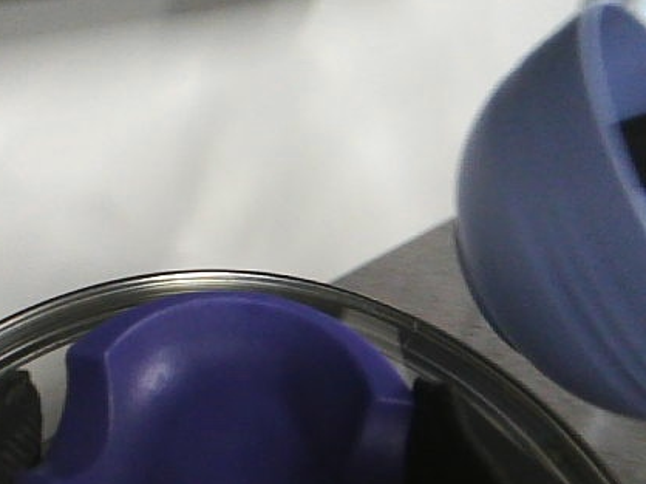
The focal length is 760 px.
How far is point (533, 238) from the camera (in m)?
0.224
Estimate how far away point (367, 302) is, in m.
0.219
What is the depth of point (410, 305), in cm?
62.8
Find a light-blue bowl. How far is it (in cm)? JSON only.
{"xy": [591, 268], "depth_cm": 21.3}
